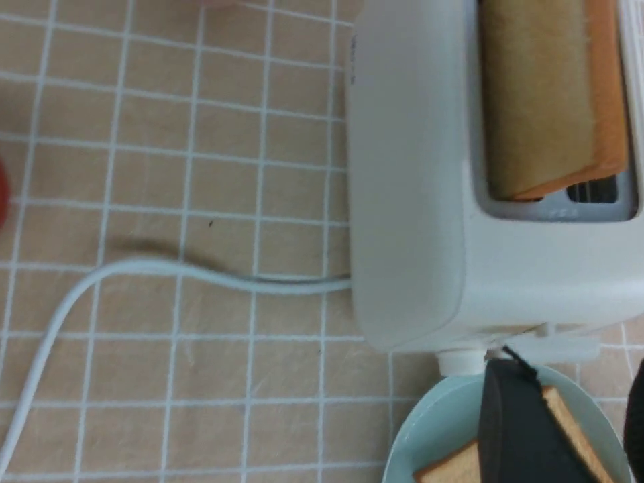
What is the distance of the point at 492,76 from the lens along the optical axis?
0.282 meters

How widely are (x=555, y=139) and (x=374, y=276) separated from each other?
146 mm

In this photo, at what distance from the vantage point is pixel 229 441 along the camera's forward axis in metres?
0.388

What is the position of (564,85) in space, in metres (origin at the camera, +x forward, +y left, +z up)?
(0.245, -0.099, 0.064)

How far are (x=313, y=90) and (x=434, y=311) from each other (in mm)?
233

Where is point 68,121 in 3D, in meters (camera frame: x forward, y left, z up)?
(0.411, 0.168, 0.080)

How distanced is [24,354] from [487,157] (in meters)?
0.293

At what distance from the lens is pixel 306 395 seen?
405mm

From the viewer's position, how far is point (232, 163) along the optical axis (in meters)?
0.432

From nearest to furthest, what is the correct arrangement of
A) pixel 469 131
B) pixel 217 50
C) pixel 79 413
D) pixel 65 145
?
pixel 469 131
pixel 79 413
pixel 65 145
pixel 217 50

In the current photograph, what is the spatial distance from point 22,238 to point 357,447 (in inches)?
9.97

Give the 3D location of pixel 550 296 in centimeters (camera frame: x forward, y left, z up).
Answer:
(27.7, -10.6, -2.5)

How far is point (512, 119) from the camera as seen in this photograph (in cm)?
26.8

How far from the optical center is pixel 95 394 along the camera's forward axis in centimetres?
37.8

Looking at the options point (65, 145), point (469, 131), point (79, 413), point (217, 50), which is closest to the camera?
point (469, 131)

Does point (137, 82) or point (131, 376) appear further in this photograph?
point (137, 82)

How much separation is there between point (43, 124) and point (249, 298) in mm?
176

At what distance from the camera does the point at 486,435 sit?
109mm

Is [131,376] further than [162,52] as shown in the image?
No

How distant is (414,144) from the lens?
30.9 centimetres

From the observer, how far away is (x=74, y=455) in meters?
0.367

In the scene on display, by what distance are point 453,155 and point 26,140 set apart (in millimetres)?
281

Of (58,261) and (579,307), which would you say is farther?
(58,261)
